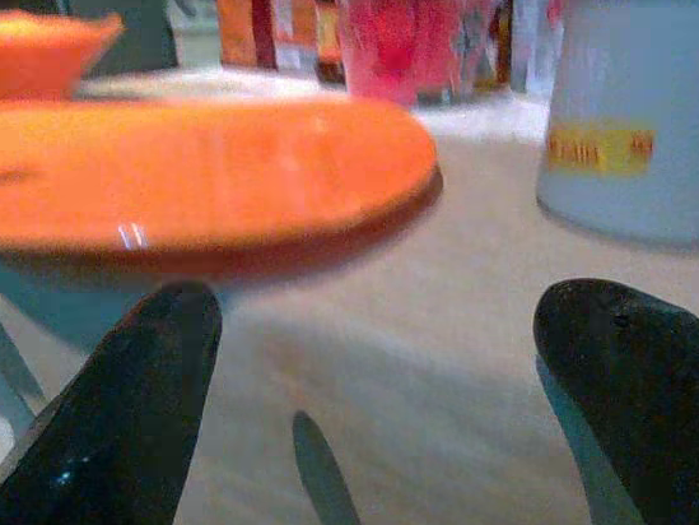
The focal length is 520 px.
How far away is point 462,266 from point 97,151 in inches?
7.25

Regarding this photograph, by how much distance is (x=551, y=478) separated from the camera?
0.374ft

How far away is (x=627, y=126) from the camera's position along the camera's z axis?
0.16 meters

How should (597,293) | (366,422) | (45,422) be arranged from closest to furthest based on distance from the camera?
(45,422), (597,293), (366,422)

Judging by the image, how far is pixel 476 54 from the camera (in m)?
0.39

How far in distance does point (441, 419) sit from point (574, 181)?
0.10 meters

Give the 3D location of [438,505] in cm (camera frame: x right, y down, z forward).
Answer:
(2.4, 6.4, 13.5)

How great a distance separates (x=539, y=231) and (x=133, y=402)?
0.15 metres

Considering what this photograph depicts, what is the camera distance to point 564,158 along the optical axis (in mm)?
182

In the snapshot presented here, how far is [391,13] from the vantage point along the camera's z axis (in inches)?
14.43

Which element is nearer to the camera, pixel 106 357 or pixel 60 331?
pixel 106 357

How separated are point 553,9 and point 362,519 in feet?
1.31

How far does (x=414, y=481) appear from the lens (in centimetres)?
13.5

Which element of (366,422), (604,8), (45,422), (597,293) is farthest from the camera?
(604,8)

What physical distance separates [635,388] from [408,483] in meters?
0.08

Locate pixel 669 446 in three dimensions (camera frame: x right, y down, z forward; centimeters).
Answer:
(4.3, 2.5, 6.9)

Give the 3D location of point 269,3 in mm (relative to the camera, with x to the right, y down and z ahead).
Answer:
(-88, -286, 564)

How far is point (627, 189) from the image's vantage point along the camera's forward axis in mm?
166

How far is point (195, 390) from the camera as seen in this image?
84 millimetres

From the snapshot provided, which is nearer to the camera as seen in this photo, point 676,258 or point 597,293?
point 597,293

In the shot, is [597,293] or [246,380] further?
[246,380]

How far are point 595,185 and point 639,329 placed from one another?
0.366ft

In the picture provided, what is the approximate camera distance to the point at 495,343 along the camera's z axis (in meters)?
0.12
